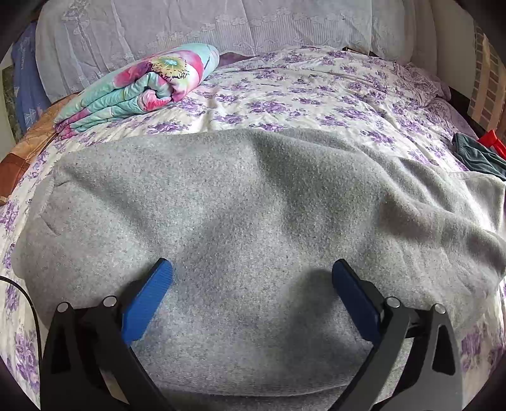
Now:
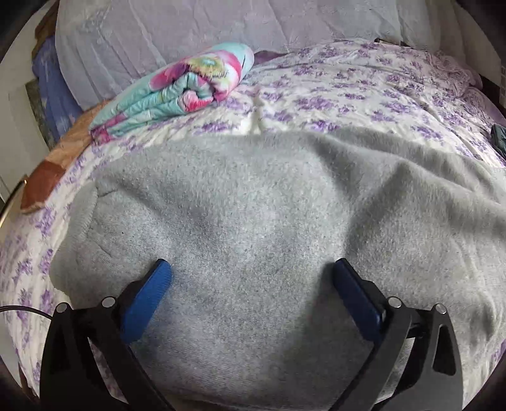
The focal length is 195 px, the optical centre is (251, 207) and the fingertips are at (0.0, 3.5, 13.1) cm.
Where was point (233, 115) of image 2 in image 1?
[185, 116]
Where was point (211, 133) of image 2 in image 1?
[162, 133]
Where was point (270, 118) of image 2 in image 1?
[220, 120]
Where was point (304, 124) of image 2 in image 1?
[251, 126]
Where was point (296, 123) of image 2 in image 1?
[244, 125]
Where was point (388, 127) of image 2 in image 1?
[337, 131]
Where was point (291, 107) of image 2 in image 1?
[243, 110]
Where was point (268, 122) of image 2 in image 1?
[218, 124]
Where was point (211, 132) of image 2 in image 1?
[162, 132]
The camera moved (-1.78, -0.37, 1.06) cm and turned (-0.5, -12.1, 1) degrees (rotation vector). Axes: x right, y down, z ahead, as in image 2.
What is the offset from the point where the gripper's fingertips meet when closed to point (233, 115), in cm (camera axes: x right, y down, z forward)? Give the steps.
Same point in image 1: (185, 116)
Lens distortion: too large to triangulate
Estimated depth ≈ 27.1 cm
Right of the camera ≈ -2.7 cm
Down from the camera ≈ -13.9 cm
From the fingertips = (right, down, depth) - fingertips = (-2.7, -13.9, 27.1) - (0.0, 3.5, 13.1) = (-2.7, -17.4, 14.0) cm
Between the fingers? no
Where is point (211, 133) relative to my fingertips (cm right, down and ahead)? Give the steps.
Same point in image 1: (162, 133)
Lens distortion: too large to triangulate
Estimated depth ≈ 24.0 cm
Right of the camera ≈ -5.3 cm
Down from the camera ≈ -9.7 cm
From the fingertips = (right, down, depth) - fingertips = (-5.3, -9.7, 24.0) - (0.0, 3.5, 13.1) = (-5.3, -13.2, 10.9) cm
Between the fingers? no
